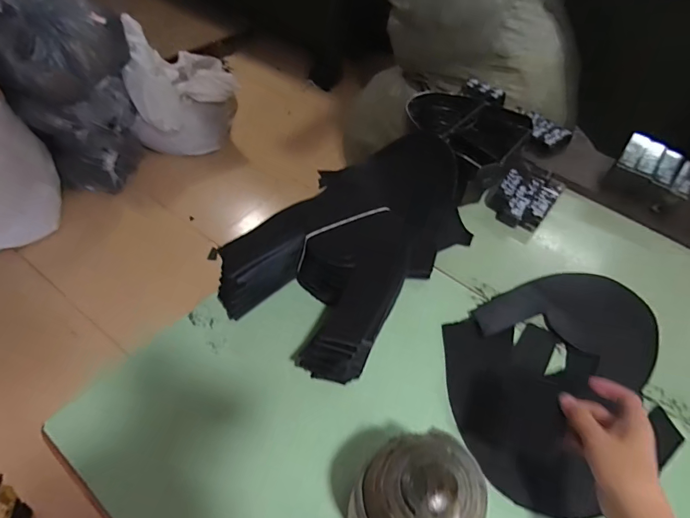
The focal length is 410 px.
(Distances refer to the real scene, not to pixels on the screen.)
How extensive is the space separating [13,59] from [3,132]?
318 mm

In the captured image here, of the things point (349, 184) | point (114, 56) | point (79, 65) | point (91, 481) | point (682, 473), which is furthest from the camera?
point (114, 56)

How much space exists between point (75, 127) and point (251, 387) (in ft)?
5.159

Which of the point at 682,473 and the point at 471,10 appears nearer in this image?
the point at 682,473

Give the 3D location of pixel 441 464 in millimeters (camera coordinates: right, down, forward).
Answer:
(78, 166, 331)

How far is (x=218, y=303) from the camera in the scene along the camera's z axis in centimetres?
59.9

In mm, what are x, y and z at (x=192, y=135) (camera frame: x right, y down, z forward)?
(-682, -553, 1837)

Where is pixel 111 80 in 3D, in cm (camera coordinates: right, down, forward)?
(-88.6, -67.8, 155.5)

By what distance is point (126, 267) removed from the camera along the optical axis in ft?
5.223

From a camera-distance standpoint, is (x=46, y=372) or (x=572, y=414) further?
(x=46, y=372)

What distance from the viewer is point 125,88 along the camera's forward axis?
1608 millimetres

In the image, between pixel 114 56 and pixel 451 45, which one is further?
pixel 114 56

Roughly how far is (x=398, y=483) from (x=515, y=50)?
4.354 feet

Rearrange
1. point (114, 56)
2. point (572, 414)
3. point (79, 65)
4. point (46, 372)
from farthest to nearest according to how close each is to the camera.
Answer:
1. point (114, 56)
2. point (79, 65)
3. point (46, 372)
4. point (572, 414)

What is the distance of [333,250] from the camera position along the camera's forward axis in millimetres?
577

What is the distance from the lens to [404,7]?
1.376 metres

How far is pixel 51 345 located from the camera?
1.435m

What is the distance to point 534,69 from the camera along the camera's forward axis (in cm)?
128.3

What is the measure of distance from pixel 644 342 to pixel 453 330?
0.279 m

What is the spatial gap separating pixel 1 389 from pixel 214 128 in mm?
1283

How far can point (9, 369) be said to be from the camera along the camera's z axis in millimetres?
1247

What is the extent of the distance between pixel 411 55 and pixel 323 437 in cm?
137.3

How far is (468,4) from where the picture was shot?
1.287 metres
